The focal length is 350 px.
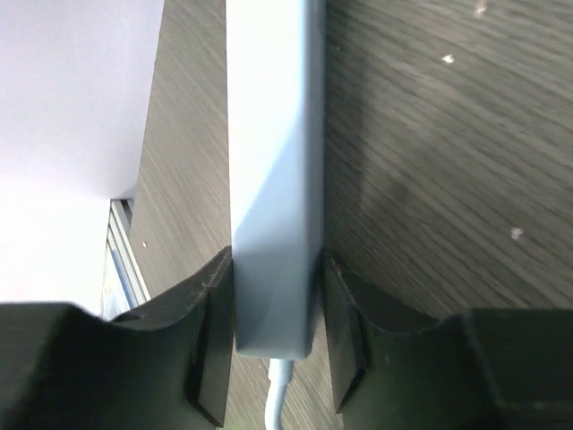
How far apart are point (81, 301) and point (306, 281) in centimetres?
54.9

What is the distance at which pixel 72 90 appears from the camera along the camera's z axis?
1.117 feet

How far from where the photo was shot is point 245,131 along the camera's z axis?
0.122 meters

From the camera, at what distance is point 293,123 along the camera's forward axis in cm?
11.9

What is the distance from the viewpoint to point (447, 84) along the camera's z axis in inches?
4.20

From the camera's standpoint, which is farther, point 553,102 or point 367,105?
point 367,105

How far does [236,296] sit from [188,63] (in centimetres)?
18.6

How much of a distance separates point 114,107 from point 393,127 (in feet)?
1.131

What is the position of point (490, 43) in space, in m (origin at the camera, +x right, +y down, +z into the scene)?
(0.056, -0.047, 0.096)

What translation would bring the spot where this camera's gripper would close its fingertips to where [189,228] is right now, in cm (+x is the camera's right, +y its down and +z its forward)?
(-7.3, -0.7, 12.1)

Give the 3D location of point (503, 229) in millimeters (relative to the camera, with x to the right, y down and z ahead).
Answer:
(61, 4, 98)

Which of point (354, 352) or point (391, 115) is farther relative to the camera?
point (391, 115)

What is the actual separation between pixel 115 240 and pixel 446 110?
0.456 m

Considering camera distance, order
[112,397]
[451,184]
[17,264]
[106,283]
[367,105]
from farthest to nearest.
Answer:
1. [106,283]
2. [17,264]
3. [367,105]
4. [451,184]
5. [112,397]

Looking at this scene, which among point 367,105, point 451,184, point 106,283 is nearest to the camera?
point 451,184

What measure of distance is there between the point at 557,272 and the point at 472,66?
61mm

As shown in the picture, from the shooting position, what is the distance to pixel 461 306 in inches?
4.33

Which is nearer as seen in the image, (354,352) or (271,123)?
(354,352)

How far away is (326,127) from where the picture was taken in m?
0.148

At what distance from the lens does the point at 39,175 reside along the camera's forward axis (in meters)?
0.382

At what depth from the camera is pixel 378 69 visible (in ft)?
0.411

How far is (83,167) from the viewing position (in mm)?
401

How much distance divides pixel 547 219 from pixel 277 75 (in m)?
0.090

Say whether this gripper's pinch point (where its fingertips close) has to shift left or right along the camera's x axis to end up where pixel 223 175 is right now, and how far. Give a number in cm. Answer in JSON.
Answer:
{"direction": "left", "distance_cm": 3.8}

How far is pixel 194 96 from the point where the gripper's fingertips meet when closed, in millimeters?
151

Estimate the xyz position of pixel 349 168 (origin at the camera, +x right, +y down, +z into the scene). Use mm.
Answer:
(25, -18, 140)

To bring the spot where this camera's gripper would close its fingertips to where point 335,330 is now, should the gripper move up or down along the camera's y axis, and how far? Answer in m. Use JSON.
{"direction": "down", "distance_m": 0.020}
